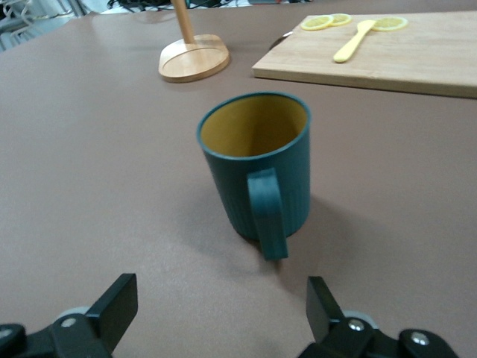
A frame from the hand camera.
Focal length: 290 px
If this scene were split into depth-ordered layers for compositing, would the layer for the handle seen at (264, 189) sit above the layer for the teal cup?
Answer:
yes
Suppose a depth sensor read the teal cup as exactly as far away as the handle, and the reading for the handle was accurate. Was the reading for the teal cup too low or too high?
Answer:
too low
